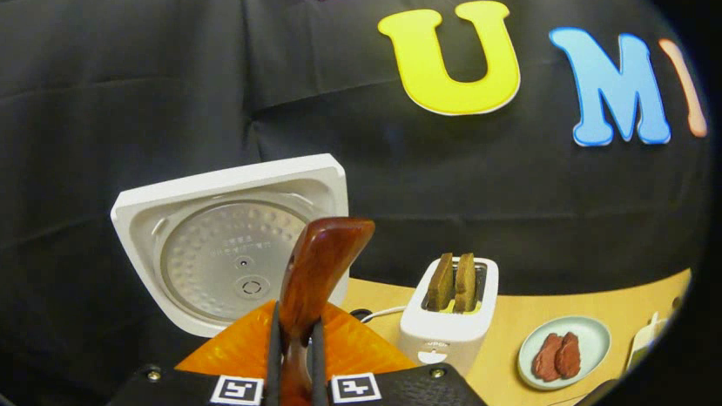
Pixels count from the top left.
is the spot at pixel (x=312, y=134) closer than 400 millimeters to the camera no
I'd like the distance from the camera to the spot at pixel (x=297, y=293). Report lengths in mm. 102 millimeters
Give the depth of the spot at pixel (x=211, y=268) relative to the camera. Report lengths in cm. 24.6 centimeters
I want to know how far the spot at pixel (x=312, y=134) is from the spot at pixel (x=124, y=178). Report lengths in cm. 61.9 centimeters
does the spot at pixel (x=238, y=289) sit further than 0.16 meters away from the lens yes
